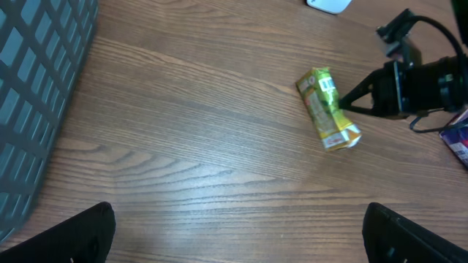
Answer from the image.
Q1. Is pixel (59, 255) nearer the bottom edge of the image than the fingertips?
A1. Yes.

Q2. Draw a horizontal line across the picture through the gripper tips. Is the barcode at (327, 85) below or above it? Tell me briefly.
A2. In the picture, the barcode at (327, 85) is above the gripper tips.

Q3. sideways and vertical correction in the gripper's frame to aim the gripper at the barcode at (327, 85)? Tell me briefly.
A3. Move 15.0 cm right and 2.9 cm down.

